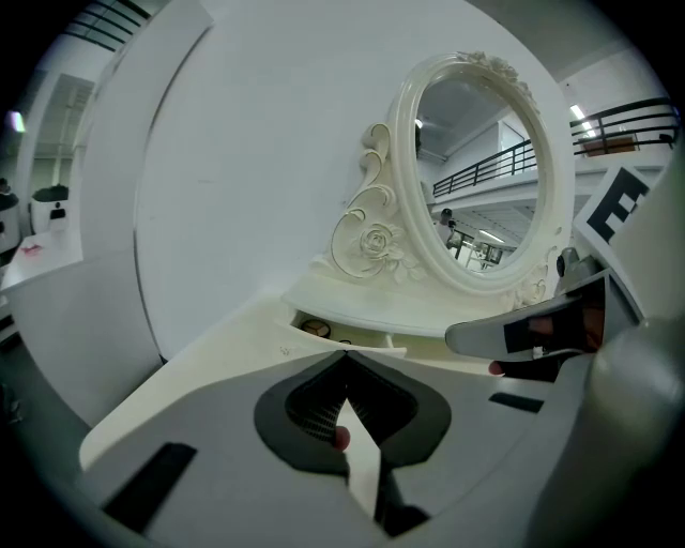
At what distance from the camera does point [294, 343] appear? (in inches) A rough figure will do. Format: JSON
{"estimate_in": 7}

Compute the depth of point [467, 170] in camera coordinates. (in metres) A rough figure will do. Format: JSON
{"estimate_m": 3.98}

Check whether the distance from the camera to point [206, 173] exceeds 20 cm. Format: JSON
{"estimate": true}

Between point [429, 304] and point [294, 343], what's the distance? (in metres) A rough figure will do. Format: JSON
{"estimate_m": 0.29}

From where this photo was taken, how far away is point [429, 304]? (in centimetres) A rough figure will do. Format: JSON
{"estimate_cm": 33}

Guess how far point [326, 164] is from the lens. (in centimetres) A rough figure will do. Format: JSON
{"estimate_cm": 31}

